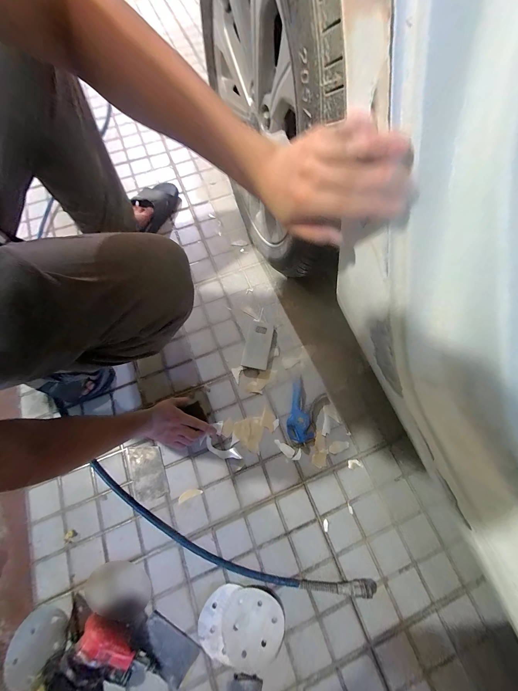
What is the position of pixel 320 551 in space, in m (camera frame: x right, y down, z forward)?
(0.129, 0.431, 0.505)

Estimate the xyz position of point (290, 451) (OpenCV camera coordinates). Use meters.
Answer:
(0.074, 0.251, 0.572)

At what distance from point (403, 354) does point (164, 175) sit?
993mm

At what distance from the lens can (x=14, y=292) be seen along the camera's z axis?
26.3 cm

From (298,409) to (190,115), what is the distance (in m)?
0.551

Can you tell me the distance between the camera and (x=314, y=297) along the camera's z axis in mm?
687

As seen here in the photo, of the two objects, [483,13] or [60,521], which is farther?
[60,521]

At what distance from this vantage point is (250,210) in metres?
0.682

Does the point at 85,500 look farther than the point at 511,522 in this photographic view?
Yes

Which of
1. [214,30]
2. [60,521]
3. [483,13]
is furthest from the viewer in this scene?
[60,521]

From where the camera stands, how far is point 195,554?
50.2 cm

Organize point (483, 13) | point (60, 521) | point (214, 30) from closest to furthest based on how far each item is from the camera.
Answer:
1. point (483, 13)
2. point (214, 30)
3. point (60, 521)

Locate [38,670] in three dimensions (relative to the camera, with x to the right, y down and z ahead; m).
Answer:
(-0.359, 0.529, 0.393)

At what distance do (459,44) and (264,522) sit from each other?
69.4cm

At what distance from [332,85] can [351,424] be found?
59.2 cm

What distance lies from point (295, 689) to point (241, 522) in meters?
0.270

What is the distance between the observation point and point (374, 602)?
1.578ft

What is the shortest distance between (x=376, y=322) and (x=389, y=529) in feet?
1.619

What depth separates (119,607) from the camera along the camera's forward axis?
0.486 metres

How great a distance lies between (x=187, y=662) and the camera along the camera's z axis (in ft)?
1.454

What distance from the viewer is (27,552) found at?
0.521m

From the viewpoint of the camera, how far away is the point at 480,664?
0.448 meters

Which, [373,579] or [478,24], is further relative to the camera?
[373,579]
